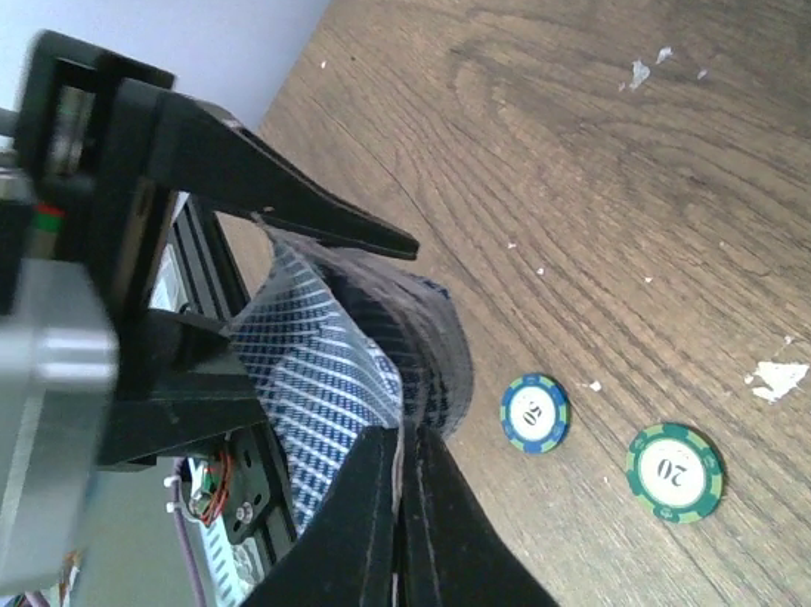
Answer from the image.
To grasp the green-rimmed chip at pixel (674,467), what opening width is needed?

About 0.039 m

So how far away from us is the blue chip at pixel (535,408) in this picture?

About 0.297 m

